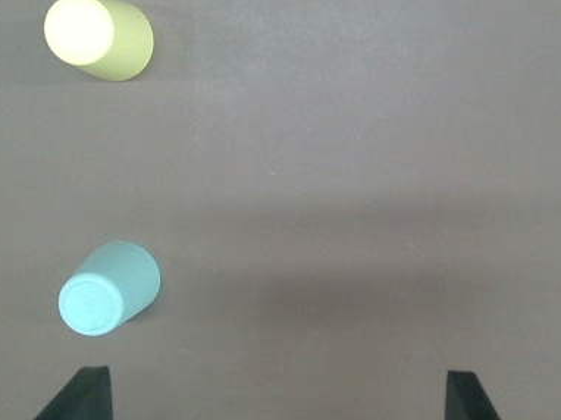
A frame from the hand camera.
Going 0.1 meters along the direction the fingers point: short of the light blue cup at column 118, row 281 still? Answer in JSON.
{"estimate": true}
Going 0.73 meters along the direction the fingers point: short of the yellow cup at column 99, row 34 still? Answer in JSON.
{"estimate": false}
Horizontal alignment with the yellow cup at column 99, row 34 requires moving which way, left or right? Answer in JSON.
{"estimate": "left"}
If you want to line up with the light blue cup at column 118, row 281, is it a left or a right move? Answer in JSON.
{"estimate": "left"}
